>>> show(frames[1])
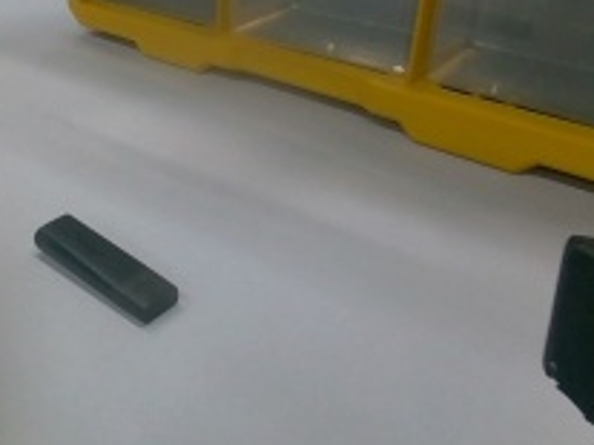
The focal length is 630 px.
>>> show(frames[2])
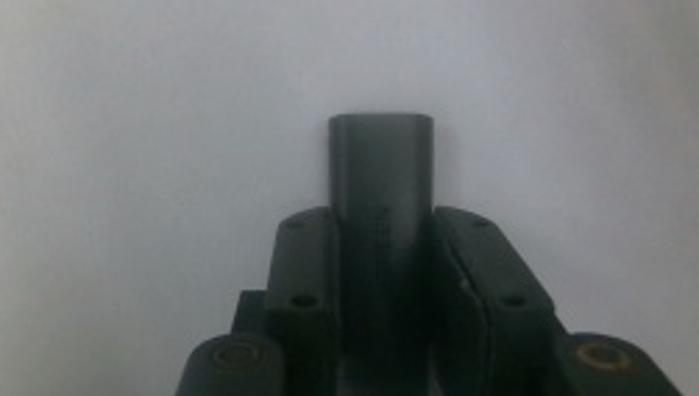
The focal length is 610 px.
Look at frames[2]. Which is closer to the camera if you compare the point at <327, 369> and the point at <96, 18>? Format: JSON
{"answer": "point at <327, 369>"}
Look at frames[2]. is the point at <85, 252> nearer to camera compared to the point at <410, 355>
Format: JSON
{"answer": false}
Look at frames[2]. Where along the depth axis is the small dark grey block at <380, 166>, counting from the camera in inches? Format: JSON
{"answer_in": 3.6}
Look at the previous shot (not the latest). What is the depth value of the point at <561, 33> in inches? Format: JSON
{"answer_in": 10.6}
